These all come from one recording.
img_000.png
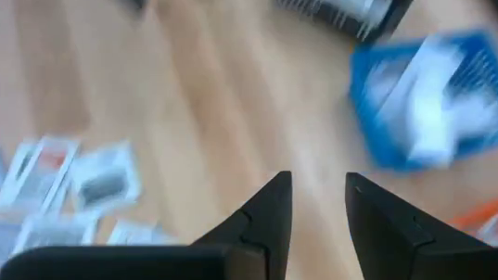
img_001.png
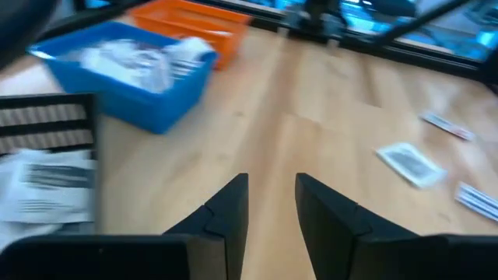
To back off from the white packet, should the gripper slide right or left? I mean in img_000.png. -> Right
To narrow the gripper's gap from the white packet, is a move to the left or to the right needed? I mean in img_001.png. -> Right
